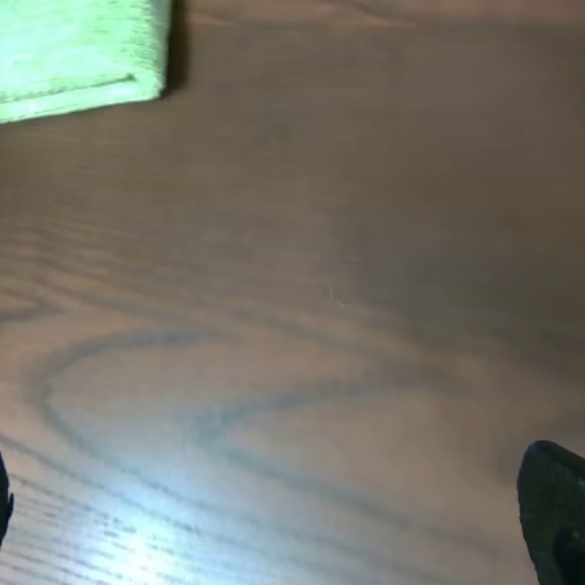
### How far does the hand have to reach forward to get level with the cloth located at column 23, row 59 (inches)? Round it. Digits only.
10

### right of the claw: the cloth located at column 23, row 59?
no

### Homework: given the wrist camera view, must the robot's hand move up or down to point directly at the cloth located at column 23, row 59?
up

